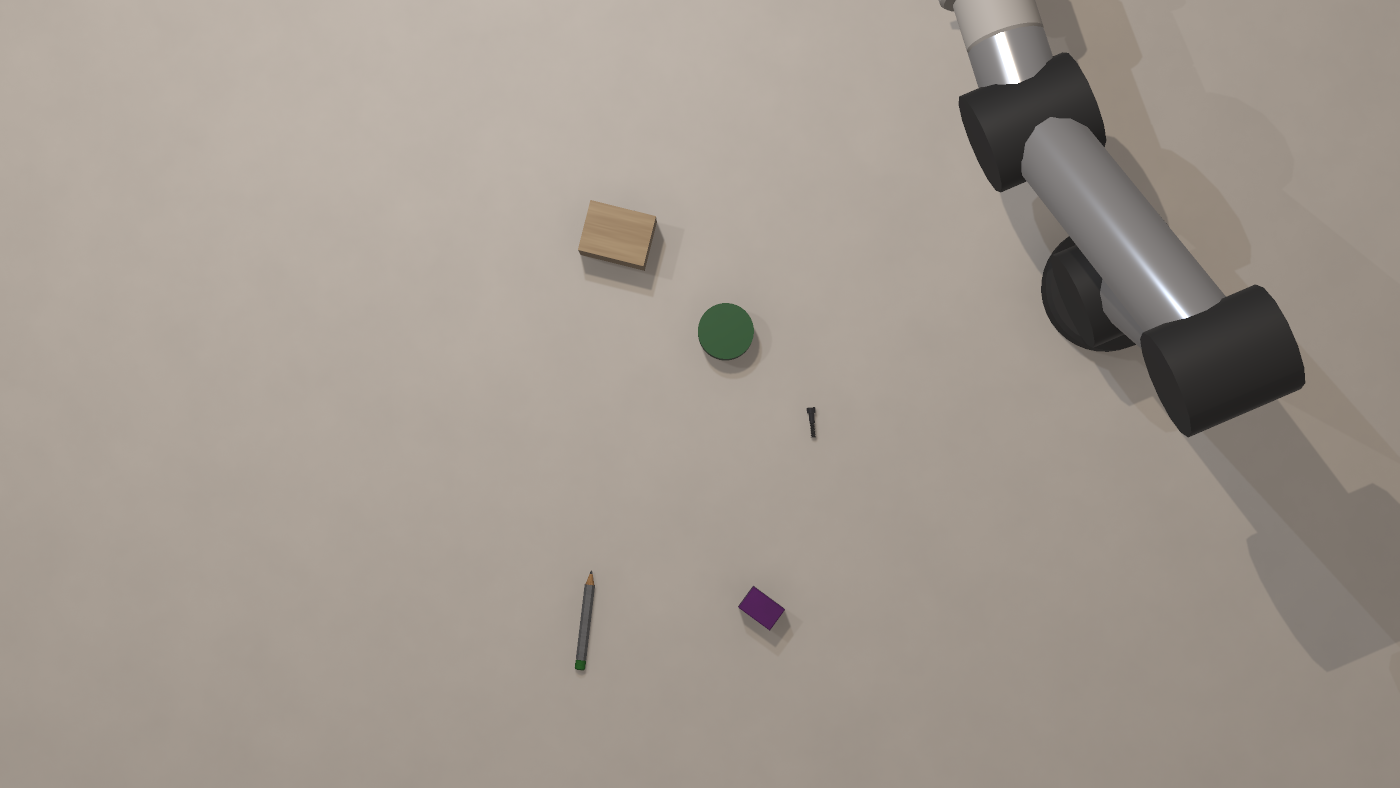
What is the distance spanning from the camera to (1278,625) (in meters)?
1.98

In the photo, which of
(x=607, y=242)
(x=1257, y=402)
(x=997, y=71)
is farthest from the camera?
(x=607, y=242)

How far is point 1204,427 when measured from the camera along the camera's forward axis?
1670 millimetres

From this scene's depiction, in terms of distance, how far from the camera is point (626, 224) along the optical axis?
1.95m

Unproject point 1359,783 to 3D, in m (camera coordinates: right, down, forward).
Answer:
(0.574, 0.339, 1.974)

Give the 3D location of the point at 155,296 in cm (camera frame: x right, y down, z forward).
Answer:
(-47.8, -8.6, 199.1)

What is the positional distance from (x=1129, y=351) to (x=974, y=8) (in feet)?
1.16

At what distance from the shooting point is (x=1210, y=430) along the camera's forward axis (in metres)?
1.99

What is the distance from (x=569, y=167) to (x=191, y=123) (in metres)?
0.34

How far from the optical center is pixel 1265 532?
6.505 feet

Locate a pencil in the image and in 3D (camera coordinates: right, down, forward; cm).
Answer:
(585, 623), at (-10.0, 19.9, 197.2)

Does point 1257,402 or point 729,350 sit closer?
point 1257,402

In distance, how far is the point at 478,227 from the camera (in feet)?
6.54

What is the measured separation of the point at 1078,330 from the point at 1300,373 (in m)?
0.30

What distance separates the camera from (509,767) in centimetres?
197.6

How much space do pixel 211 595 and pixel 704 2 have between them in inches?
26.63

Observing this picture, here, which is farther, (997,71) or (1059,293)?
(1059,293)

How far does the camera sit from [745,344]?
1963mm
